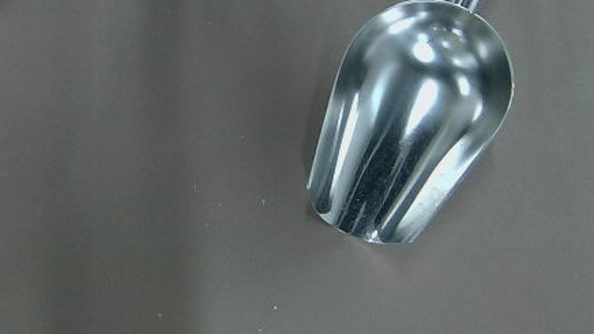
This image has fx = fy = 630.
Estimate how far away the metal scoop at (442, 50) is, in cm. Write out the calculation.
Real span ≈ 8.5 cm
Edge pixels: (376, 17), (513, 85)
Span in pixels = √((513 − 376)² + (85 − 17)²) = 153 px
Depth = focal length × real span / span in pixels = 630 × 8.5 / 153 = 35.0 cm
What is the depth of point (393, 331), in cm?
37.7
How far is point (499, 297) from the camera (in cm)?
37.7
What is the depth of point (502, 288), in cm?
37.8
